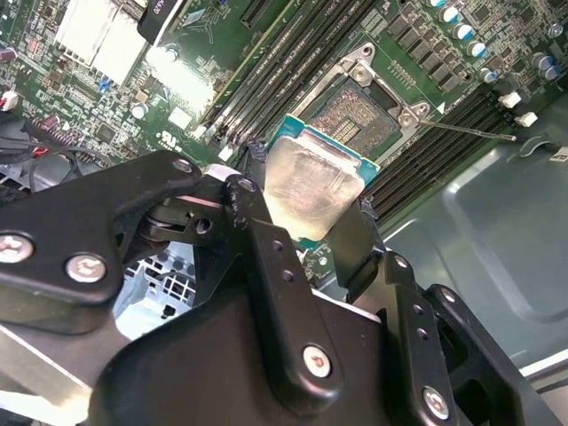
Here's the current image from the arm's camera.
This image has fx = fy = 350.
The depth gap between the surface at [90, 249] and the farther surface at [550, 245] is 124 millimetres.
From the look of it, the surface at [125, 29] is 207 millimetres from the camera.
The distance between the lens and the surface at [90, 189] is 78 millimetres.
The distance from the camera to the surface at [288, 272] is 80 millimetres.
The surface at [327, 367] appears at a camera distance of 62 millimetres.
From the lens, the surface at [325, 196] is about 148 millimetres away.
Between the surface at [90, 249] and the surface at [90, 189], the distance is 19 millimetres.
